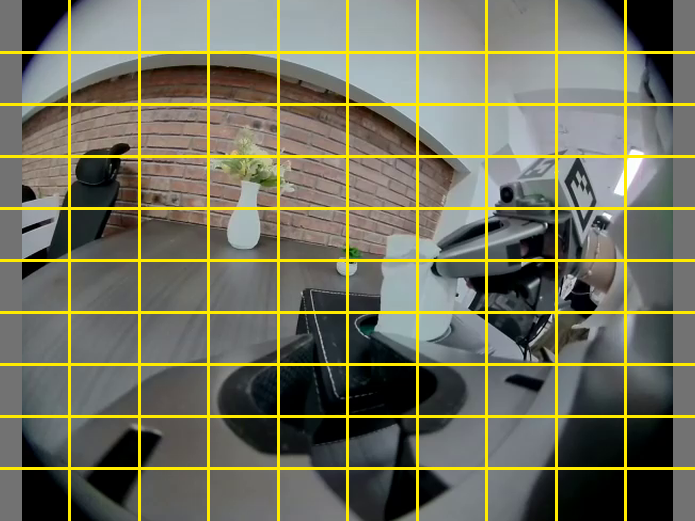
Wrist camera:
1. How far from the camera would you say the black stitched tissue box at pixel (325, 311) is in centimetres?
approximately 14.0 cm
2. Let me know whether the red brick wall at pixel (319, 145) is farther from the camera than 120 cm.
nope
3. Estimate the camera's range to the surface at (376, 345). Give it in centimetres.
approximately 9.0 cm
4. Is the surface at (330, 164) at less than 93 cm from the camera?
yep
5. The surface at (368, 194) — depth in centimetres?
approximately 75.7 cm
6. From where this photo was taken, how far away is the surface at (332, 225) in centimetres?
approximately 74.6 cm
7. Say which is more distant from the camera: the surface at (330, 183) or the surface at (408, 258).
the surface at (330, 183)
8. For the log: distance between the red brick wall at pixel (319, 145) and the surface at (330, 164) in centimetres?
approximately 9.7 cm
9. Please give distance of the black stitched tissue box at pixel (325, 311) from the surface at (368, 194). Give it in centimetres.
approximately 72.9 cm
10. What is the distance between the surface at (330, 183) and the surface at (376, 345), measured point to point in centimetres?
approximately 70.8 cm
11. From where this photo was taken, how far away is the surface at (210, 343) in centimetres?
approximately 15.3 cm
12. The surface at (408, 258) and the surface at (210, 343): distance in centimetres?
approximately 24.6 cm
